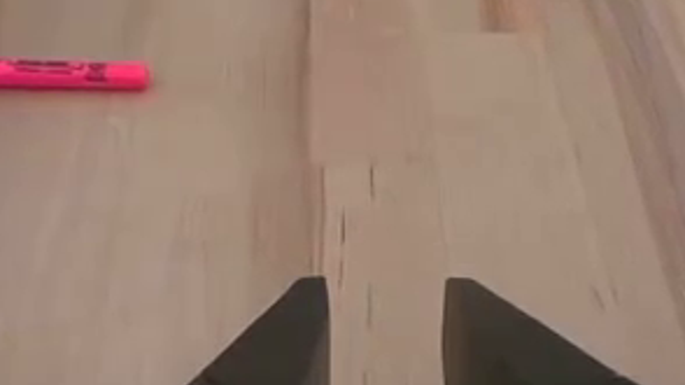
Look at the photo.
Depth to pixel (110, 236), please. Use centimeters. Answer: 24.2
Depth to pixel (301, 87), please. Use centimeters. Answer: 28.1
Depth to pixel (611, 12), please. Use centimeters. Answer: 31.0
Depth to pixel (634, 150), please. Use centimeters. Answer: 26.9
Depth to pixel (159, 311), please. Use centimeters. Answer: 22.7
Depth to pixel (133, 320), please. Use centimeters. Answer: 22.5
